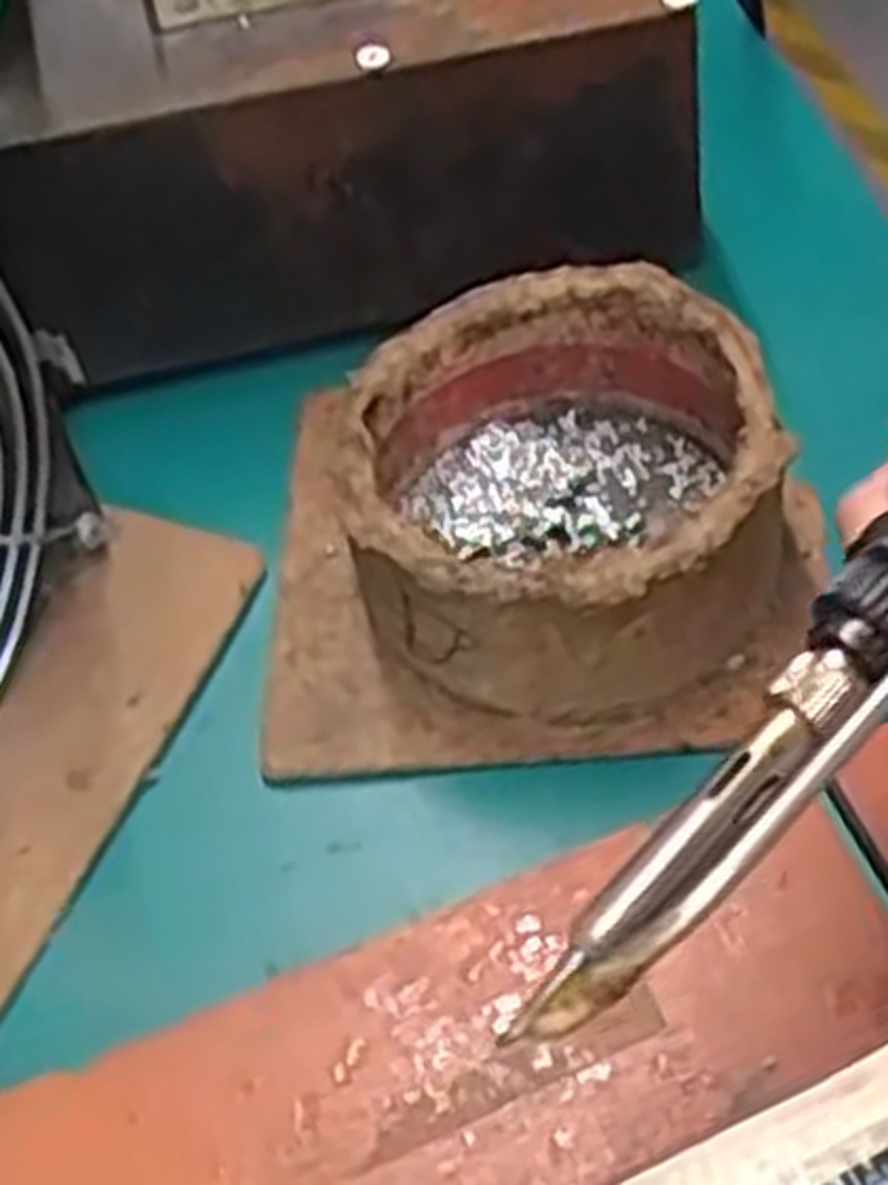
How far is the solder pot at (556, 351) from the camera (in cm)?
29.8
